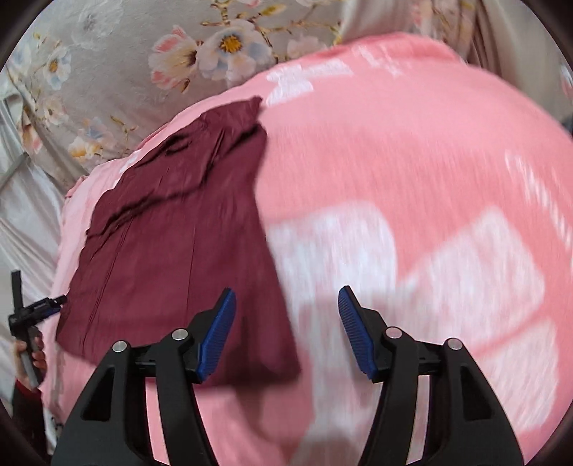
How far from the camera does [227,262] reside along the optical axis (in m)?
0.188

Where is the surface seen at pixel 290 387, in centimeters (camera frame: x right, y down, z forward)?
(0.3, 10.2, 12.0)

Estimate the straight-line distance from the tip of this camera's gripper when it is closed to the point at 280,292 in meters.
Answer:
0.034

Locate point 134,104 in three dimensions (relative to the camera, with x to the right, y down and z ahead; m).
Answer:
(-0.502, -0.425, 0.511)

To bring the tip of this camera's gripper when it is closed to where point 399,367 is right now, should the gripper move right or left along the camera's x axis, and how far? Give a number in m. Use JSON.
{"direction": "right", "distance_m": 0.035}

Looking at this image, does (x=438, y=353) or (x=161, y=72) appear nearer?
(x=438, y=353)

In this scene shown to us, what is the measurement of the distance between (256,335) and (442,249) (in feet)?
0.505

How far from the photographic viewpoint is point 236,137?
31.2 cm

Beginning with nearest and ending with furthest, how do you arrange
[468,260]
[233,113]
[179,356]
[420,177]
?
[179,356] → [468,260] → [420,177] → [233,113]

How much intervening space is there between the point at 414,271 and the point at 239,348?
140 millimetres

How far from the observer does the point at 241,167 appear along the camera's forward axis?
263mm

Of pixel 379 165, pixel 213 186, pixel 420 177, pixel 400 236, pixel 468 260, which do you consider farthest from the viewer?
pixel 213 186

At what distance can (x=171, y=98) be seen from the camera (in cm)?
54.7

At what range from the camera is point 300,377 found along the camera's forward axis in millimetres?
122

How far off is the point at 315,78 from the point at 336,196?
1.263 feet

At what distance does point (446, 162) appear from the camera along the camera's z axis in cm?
17.8

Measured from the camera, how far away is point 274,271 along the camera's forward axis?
17.2 cm

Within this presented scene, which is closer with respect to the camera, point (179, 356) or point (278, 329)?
point (179, 356)

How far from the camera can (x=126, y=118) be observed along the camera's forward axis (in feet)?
1.786

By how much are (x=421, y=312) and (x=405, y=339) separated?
0.072 metres

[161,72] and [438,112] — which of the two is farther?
[161,72]

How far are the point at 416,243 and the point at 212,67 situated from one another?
70.0 cm

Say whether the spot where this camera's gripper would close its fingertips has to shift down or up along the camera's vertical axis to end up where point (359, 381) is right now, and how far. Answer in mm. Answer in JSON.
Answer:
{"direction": "down", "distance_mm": 56}

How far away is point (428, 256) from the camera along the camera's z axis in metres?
0.140

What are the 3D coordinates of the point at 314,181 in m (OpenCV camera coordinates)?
(0.029, -0.053, 0.223)

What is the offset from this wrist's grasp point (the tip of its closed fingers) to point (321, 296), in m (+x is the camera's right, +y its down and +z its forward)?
(0.024, 0.009, 0.023)

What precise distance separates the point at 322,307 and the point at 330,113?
0.928 feet
